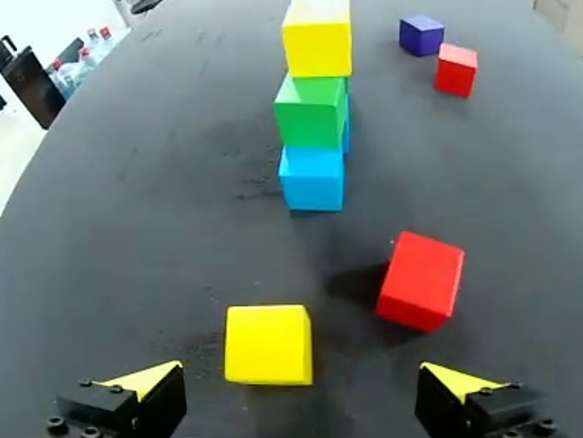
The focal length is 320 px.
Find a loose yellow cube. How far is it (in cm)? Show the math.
Pixel: (267, 343)
Edge pixels: (268, 305), (268, 385)
Size in the image = 385 − 305 = 80 px
True size ≈ 3.1 cm
Distance from the camera = focal length × true size ÷ size in the image = 320 × 3.1 ÷ 80 = 12.4 cm
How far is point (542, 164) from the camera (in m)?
0.174
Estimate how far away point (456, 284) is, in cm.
12.1
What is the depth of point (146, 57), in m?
0.323
